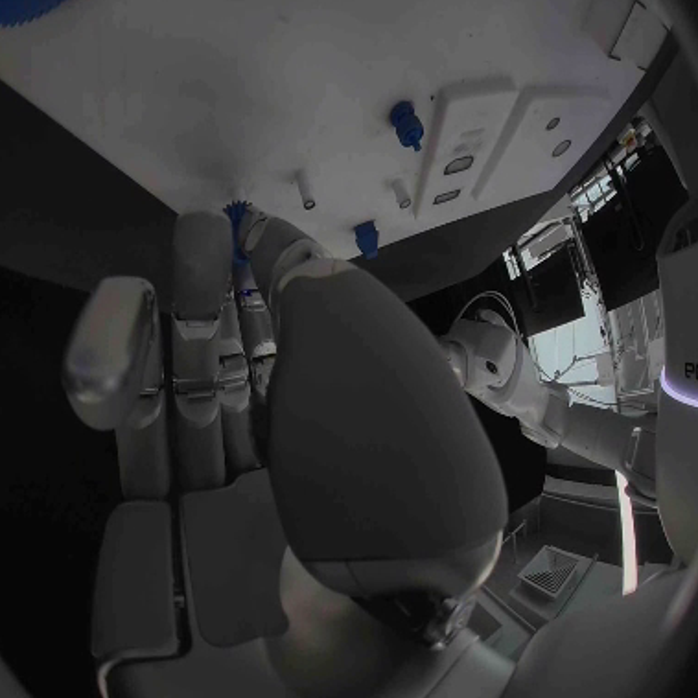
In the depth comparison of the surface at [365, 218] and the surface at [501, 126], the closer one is the surface at [501, 126].
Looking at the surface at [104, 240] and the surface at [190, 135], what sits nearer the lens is the surface at [190, 135].
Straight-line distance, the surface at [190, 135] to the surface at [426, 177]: 0.150 m.
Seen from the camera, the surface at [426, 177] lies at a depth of 0.156 m.
